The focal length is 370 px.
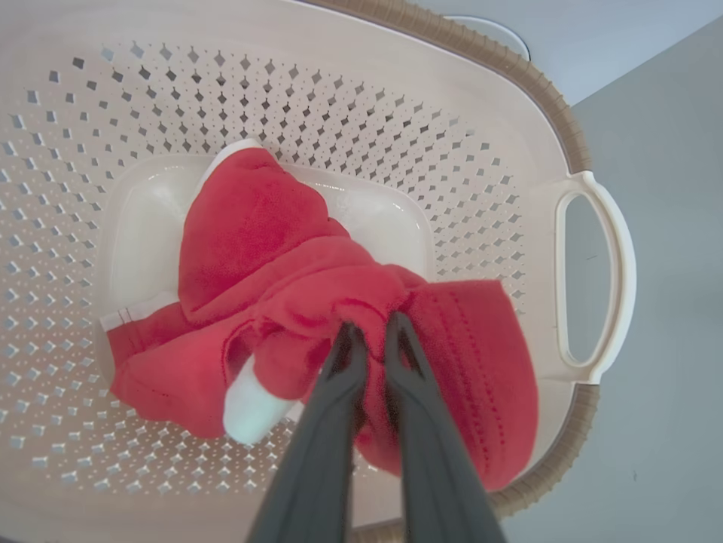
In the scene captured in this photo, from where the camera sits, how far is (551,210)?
7.55 inches

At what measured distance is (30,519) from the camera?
14.7 centimetres

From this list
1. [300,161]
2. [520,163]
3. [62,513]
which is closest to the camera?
[62,513]

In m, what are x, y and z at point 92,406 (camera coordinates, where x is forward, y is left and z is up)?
(0.224, 0.162, -0.081)

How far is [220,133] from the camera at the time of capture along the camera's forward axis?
0.813ft

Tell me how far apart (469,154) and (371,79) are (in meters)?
0.074

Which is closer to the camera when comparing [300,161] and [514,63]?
[514,63]

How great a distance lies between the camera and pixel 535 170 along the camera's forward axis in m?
0.196

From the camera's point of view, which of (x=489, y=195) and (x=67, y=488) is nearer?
(x=67, y=488)

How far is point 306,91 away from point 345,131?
0.136 ft

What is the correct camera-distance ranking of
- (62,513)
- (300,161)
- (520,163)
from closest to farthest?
(62,513) < (520,163) < (300,161)

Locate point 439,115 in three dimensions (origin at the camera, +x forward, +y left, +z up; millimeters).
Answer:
(215, -46, 92)

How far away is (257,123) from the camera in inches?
9.40

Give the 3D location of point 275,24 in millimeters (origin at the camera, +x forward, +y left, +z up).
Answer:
(167, 40, 114)

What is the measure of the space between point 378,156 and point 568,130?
0.430 feet

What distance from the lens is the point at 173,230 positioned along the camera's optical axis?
276 mm

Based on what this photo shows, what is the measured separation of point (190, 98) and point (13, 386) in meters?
0.182

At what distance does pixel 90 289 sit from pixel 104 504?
0.140m

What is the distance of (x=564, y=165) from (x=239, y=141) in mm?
198

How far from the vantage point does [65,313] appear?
0.236 m

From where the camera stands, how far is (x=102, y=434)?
21.2 cm

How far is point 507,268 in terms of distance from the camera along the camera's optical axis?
0.217 meters

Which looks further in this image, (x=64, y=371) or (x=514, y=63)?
(x=64, y=371)
